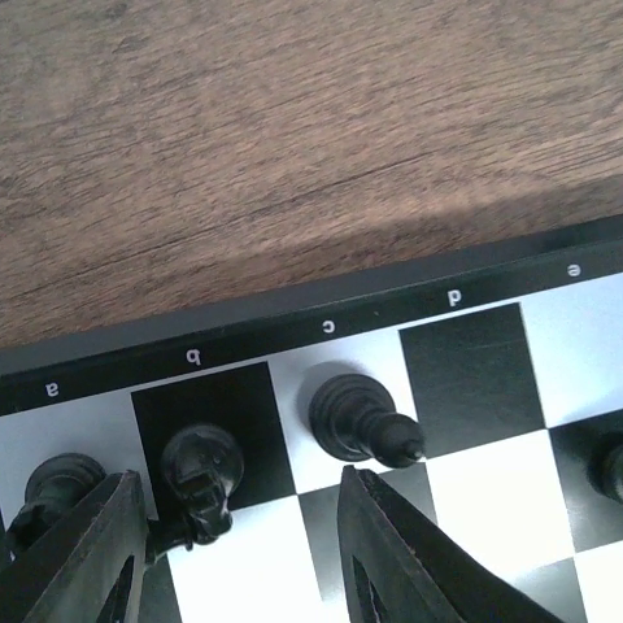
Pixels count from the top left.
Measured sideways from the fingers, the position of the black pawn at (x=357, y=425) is 0.022 m to the right.
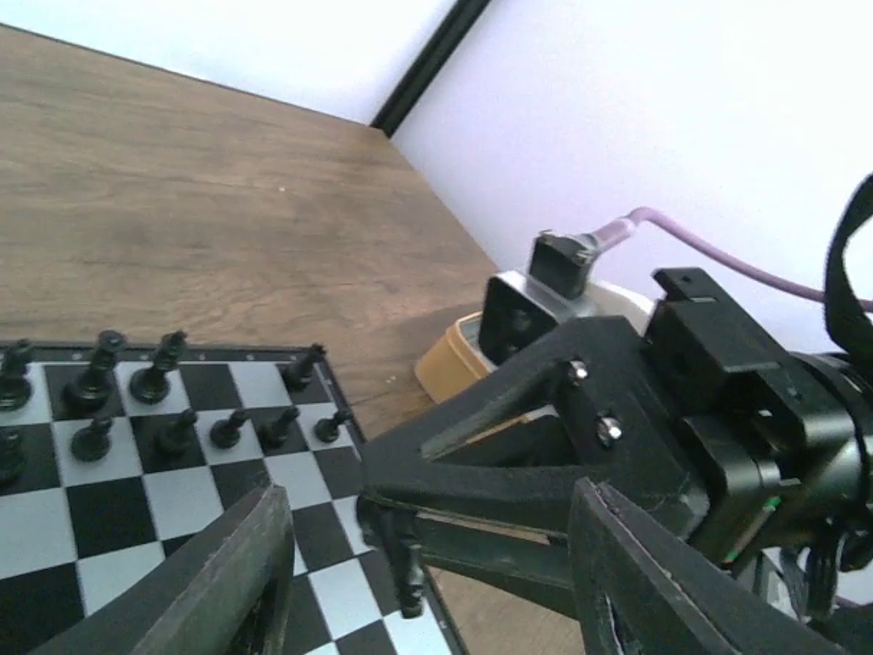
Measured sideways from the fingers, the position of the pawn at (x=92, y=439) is 0.147 m to the left.
